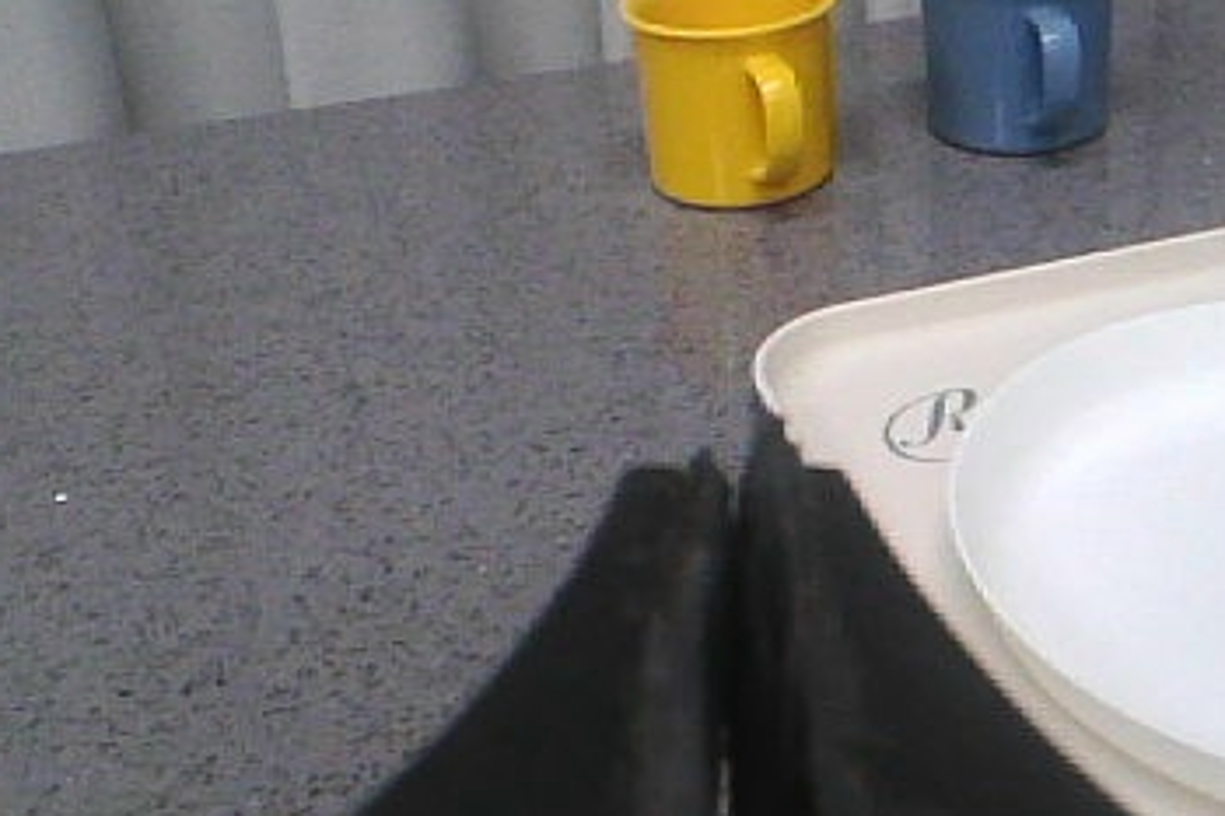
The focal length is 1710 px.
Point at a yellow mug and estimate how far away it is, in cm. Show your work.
Pixel: (733, 33)
Opposite edges: (642, 84), (834, 84)
Apparent size = 834 - 642 = 192 px
True size ~ 6.8 cm
Distance from the camera = focal length * true size / apparent size = 1710 * 6.8 / 192 = 60.6 cm
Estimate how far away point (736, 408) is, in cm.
48.3
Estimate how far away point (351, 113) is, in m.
0.740
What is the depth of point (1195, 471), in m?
0.431
